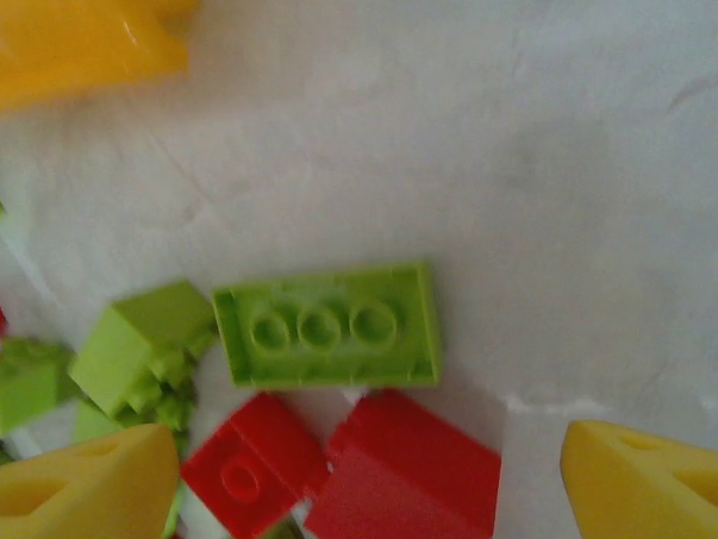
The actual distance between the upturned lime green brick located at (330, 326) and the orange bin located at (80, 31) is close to 9.2 cm.
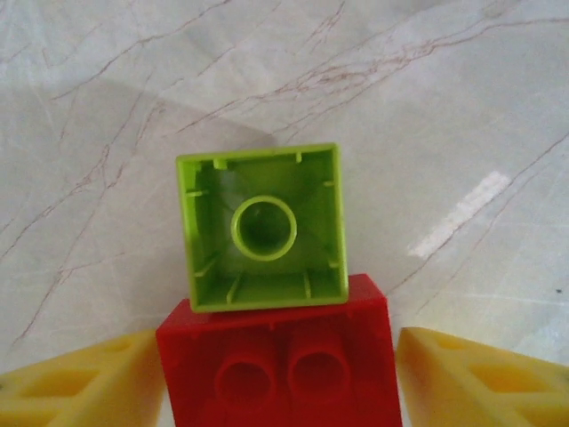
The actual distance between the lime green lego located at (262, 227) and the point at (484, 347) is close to 5.6 cm.
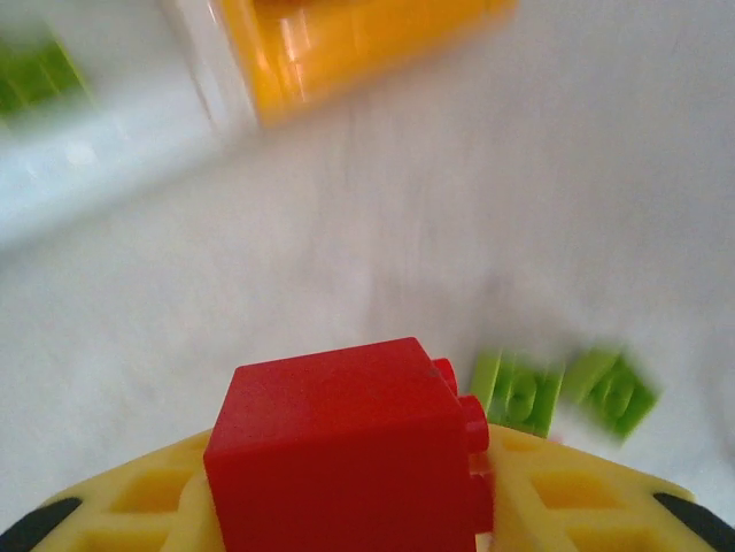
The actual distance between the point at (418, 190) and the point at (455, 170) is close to 2.1 cm.
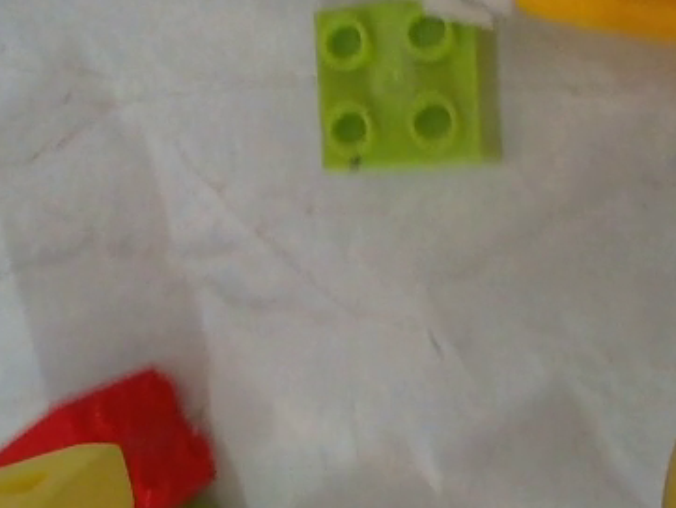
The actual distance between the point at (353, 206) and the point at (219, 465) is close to 7.2 cm.
